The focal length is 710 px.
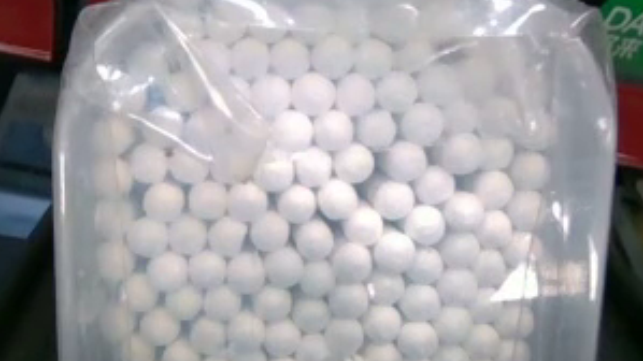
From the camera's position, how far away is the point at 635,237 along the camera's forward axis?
2.742 ft

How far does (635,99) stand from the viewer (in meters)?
0.353

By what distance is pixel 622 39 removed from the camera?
33.7 cm

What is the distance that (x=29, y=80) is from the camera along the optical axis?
2.413 feet
